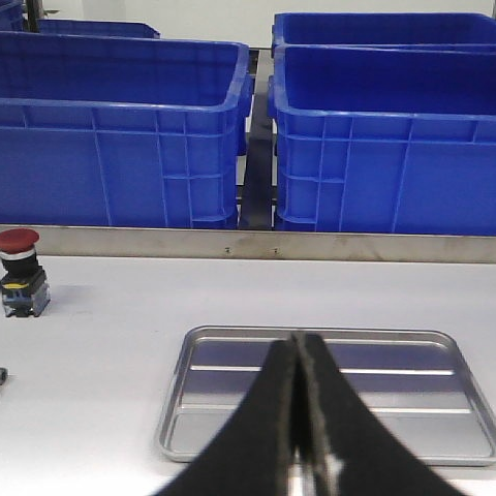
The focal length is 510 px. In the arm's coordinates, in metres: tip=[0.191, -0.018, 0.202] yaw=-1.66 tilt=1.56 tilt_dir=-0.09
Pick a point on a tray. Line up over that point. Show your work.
Tray: pixel (411, 376)
Going straight down, the gripper lands: below the image
Gap right in the image ≈ 0.103 m
Gap up in the image ≈ 0.249 m
Image right, in the arm's axes = (cos(yaw), sin(yaw)) = (cos(-1.66), sin(-1.66)) = (-0.089, -0.996)
Image up, in the arm's axes = (-sin(yaw), cos(yaw)) = (0.996, -0.089)
Move = gap right × image right + gap up × image up = 0.103 × (-0.089, -0.996) + 0.249 × (0.996, -0.089) = (0.239, -0.125) m
New position = tip + move = (0.191, -0.018) + (0.239, -0.125) = (0.430, -0.143) m
Distance to move = √(0.239² + (-0.125)²) = 0.270 m
Lined up before moving (within 0.02 m)? 0.270 ≥ 0.02, so no
